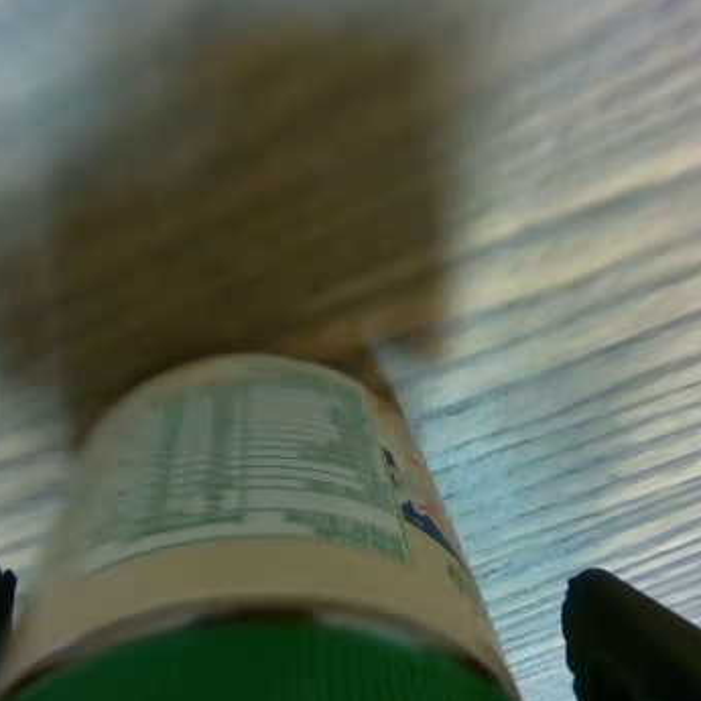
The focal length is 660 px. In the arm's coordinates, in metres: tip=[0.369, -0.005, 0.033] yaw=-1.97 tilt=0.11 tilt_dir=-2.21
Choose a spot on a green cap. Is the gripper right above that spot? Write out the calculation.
Green cap: pixel (238, 675)
Going straight down, the gripper lands at: (286, 456)
Error right in the image ≈ -0.009 m
Error up in the image ≈ 0.022 m (as if seen from straight overhead; perspective puts the point's pixel below the landing spot)
Image right, in the arm's axes = (cos(yaw), sin(yaw)) = (cos(-1.97), sin(-1.97)) = (-0.389, -0.921)
Image up, in the arm's axes = (-sin(yaw), cos(yaw)) = (0.921, -0.389)
Move = error right × image right + error up × image up = -0.009 × (-0.389, -0.921) + 0.022 × (0.921, -0.389) = (0.024, 0.000) m
New position = tip + move = (0.369, -0.005) + (0.024, 0.000) = (0.393, -0.005) m
Length of the move = √(0.024² + 0.000²) = 0.024 m
Lined up (within 0.02 m)? 0.024 ≥ 0.02, so no
